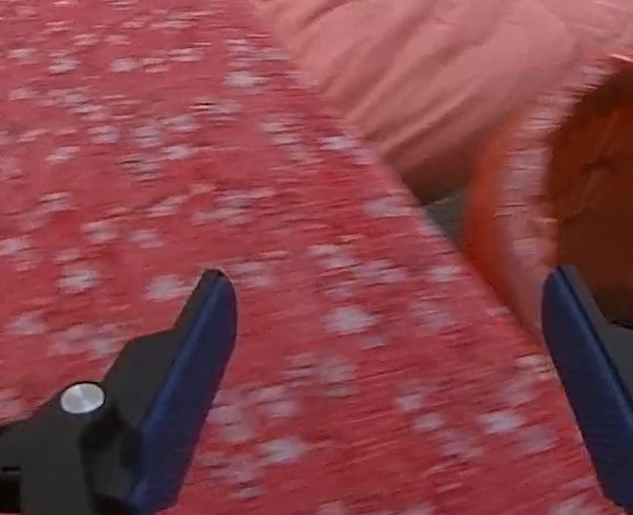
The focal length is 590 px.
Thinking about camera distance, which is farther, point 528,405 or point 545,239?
point 545,239

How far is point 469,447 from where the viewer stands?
16.1cm

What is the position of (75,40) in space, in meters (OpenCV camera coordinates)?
(-0.125, -0.102, 0.268)

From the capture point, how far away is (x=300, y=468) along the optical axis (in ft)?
0.53

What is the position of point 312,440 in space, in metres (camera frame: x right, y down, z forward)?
(-0.002, 0.053, 0.164)

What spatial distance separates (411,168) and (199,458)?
454 millimetres

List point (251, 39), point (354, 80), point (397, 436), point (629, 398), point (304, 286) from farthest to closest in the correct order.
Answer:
point (354, 80), point (251, 39), point (304, 286), point (397, 436), point (629, 398)

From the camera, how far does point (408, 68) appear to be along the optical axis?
1.990 feet

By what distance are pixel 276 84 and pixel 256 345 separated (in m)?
0.12

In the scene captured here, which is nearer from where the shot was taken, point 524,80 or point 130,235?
point 130,235

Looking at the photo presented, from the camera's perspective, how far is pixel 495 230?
0.22 meters

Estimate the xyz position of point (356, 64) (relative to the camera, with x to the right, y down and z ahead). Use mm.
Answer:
(40, -204, 605)

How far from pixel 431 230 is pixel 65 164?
145mm

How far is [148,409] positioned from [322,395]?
0.10 metres

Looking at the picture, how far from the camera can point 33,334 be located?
0.18 meters

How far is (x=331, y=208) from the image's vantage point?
0.690 feet

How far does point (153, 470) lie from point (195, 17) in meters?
0.26

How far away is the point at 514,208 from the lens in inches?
8.75

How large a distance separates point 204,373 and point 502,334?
0.387ft

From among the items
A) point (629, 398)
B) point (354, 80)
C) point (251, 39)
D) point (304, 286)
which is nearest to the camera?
point (629, 398)

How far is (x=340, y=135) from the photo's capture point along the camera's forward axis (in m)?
0.23

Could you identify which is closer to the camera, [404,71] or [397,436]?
[397,436]

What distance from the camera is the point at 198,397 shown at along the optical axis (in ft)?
0.28
